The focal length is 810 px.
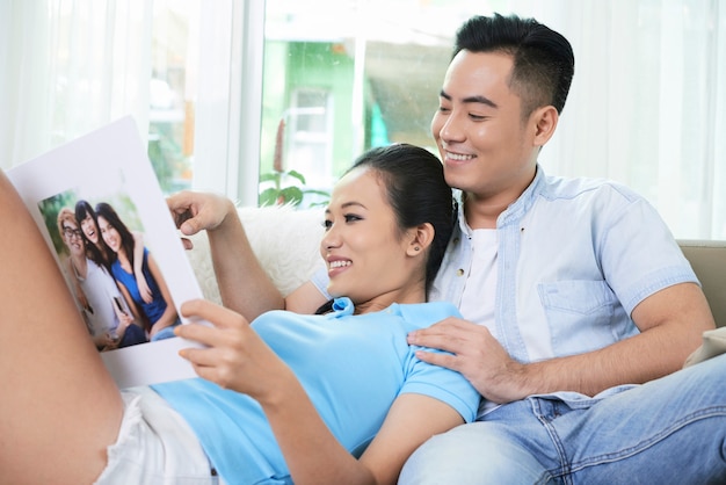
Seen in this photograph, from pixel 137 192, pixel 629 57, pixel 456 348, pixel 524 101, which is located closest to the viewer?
pixel 137 192

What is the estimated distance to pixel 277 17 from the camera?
11.7 ft

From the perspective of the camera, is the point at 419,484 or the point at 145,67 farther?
the point at 145,67

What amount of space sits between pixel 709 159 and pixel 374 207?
1.97 m

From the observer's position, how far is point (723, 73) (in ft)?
10.3

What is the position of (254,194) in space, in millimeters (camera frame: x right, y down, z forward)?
(-471, -209, 3521)

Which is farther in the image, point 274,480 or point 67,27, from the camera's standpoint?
point 67,27

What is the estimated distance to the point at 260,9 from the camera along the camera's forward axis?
11.4 ft

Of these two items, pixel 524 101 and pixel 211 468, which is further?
pixel 524 101

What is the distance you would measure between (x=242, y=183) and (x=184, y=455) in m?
2.43

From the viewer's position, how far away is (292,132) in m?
3.60

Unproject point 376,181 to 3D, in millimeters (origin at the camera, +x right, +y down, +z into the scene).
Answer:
(28, -127, 1692)

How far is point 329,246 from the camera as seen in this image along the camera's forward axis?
1644mm

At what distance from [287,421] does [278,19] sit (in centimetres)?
278

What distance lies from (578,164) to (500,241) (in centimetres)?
150

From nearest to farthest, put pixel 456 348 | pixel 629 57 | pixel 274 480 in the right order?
pixel 274 480 < pixel 456 348 < pixel 629 57

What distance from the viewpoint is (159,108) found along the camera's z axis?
3502mm

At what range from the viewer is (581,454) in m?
1.33

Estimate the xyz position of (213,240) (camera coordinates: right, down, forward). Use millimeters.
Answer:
(-337, -4, 1833)

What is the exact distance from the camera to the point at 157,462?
112 cm

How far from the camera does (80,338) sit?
42.9 inches

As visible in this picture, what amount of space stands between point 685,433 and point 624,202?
617 millimetres

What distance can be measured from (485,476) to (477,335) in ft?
1.17
